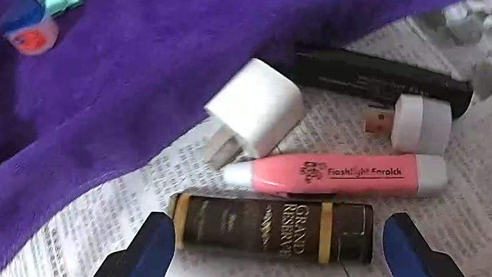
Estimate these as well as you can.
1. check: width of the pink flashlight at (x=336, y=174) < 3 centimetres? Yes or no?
yes
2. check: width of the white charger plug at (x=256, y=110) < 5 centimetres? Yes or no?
yes
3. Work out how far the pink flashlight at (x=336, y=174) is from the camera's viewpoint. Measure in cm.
13.0 centimetres
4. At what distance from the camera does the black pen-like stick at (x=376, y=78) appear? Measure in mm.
142 millimetres
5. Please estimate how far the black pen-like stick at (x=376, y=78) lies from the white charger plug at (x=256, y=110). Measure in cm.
5.2 centimetres
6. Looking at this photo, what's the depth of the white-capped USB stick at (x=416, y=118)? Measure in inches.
5.0 inches
